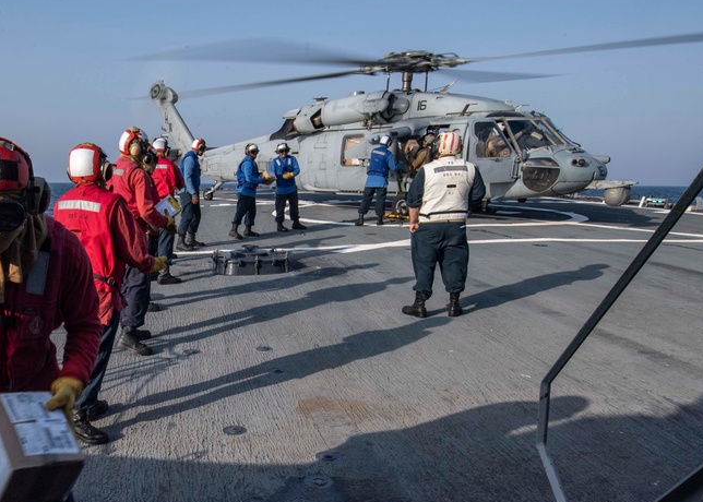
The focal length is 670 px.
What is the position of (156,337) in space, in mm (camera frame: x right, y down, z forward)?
(-1834, 815, 6136)

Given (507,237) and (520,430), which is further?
(507,237)

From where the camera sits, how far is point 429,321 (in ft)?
22.9

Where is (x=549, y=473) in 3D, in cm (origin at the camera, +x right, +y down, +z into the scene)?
(79, 90, 271)

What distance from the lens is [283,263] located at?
939 cm

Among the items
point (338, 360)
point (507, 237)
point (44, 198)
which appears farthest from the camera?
point (507, 237)

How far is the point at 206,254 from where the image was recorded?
35.2 ft

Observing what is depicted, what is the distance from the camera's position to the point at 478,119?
51.3 ft

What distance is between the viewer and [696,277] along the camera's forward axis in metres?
9.33

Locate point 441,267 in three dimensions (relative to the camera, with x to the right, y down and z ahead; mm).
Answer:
(952, 188, 7252)

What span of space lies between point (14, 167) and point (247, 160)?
975cm

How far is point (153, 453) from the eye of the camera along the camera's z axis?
379 cm

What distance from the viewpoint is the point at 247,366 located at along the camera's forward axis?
17.8ft

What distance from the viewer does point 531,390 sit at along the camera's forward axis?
498cm

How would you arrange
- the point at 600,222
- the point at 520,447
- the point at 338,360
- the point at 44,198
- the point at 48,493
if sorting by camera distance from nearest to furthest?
the point at 48,493, the point at 44,198, the point at 520,447, the point at 338,360, the point at 600,222

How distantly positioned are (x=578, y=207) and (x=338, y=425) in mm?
18315

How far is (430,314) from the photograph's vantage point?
23.8ft

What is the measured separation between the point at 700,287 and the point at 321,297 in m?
4.74

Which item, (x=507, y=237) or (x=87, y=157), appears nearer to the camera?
(x=87, y=157)

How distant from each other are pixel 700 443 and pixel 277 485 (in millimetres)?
2541

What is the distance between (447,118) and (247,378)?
40.3ft

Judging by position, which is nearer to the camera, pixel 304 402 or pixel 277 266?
pixel 304 402

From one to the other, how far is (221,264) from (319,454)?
567 cm
